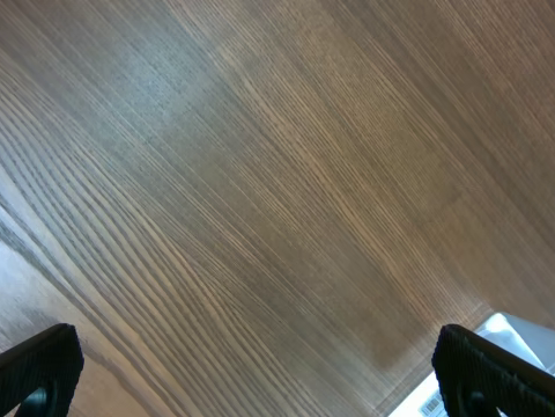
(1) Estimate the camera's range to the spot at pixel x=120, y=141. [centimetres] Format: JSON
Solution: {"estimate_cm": 28.7}
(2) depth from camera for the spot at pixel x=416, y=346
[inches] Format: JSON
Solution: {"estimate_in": 13.8}
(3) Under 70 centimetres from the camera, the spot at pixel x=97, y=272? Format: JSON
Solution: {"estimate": true}
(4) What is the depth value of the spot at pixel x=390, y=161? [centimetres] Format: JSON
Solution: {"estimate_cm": 33.0}
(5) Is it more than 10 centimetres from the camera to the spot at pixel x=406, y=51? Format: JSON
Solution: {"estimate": true}
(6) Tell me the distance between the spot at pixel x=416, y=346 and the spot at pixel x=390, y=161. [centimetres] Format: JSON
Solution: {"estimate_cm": 17.2}
